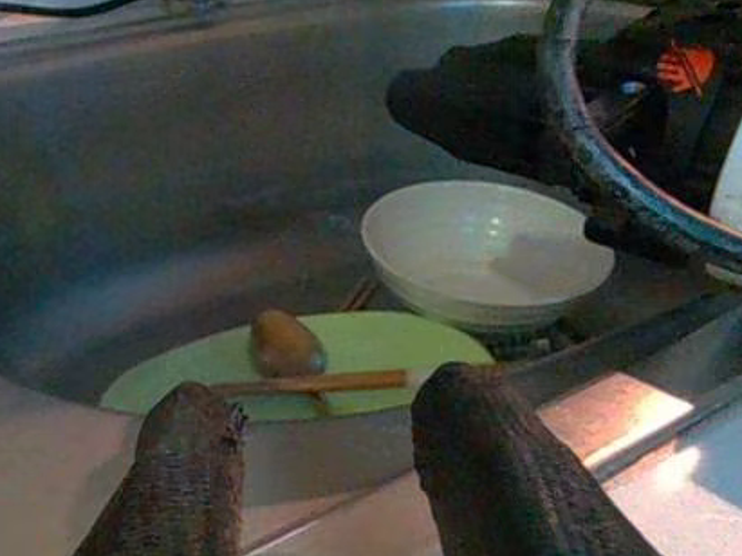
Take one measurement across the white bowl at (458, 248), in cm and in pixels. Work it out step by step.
Actual size ≈ 15.6 cm
Edge pixels: (364, 225), (600, 284)
Apparent size = √((600 - 364)² + (284 - 225)²) = 243 px
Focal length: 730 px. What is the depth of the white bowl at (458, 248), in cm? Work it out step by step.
Distance = focal length × actual size / apparent size = 730 × 15.6 / 243 = 46.9 cm
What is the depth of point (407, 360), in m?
0.438
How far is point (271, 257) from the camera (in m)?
0.527
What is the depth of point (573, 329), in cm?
44.5
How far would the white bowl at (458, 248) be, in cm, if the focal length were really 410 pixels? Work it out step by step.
Distance = focal length × actual size / apparent size = 410 × 15.6 / 243 = 26.3 cm
